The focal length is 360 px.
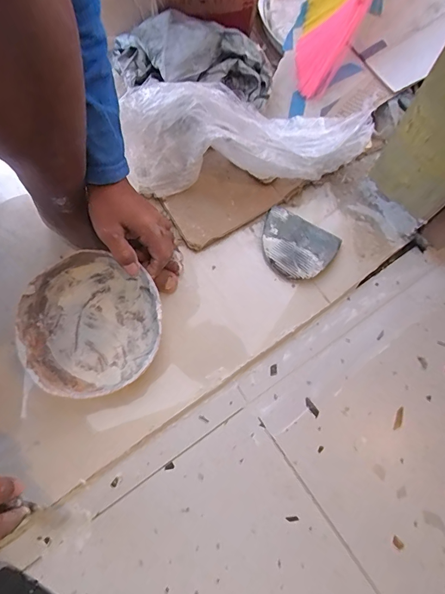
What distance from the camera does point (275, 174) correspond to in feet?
1.600

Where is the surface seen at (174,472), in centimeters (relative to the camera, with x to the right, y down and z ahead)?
(-6.1, 22.3, 46.4)

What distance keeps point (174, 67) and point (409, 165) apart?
0.337 meters

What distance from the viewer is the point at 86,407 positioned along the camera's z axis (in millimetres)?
480

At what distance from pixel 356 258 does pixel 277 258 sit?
11.1 cm

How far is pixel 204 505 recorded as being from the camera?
1.491 feet

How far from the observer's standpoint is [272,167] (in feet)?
1.537

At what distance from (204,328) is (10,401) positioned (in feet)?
0.910

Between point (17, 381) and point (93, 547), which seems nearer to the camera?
point (93, 547)

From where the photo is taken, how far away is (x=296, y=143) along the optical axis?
1.638 ft

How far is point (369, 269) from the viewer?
19.64 inches

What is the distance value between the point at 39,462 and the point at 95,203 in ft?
1.085

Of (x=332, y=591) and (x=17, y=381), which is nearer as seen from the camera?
(x=332, y=591)

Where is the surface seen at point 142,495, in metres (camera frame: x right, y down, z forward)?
(-0.100, 0.248, 0.455)

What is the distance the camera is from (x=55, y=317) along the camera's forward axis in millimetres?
487

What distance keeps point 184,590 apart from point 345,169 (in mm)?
583

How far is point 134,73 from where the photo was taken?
1.786 ft

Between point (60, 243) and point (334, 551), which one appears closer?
point (334, 551)

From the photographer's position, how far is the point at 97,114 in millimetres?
376

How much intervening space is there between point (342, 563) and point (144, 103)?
1.996ft

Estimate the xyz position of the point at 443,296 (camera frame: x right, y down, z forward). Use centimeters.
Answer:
(29.8, -0.1, 49.0)
